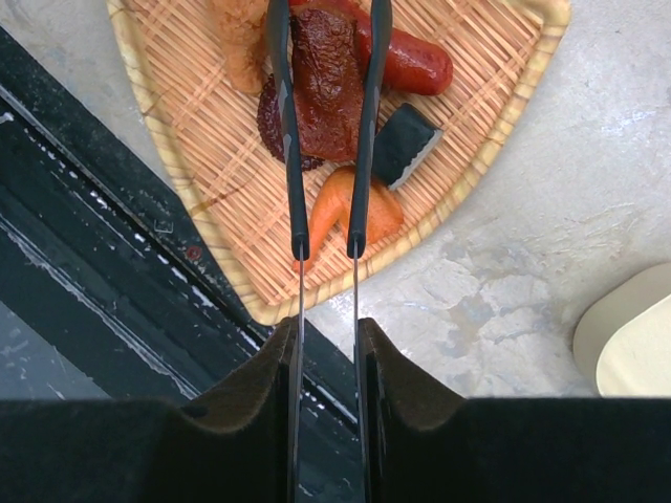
Q: What's the 3D distance point (33, 407) to point (302, 40)?
[A] 208 mm [B] 147 mm [C] 72 mm [D] 103 mm
A: A
Q: Please tell me the depth of point (469, 131) as seen from the camera.
[A] 254 mm [B] 1225 mm [C] 558 mm
A: A
Q: Find the real distance, not the image one, between point (43, 252) and point (469, 131).
[A] 287 mm [B] 182 mm
A: A
Q: Please report the distance between the lens and point (166, 189).
[A] 310 mm [B] 198 mm
A: A
Q: How much distance separates the camera from point (43, 252)?
[A] 492 mm [B] 308 mm [C] 787 mm [D] 193 mm
A: B
Q: What is the distance between the camera and point (302, 40)?
[A] 211 mm [B] 132 mm
A: A
Q: Give me the range from the camera to point (557, 346).
[A] 971 mm [B] 308 mm [C] 1723 mm [D] 547 mm
A: B
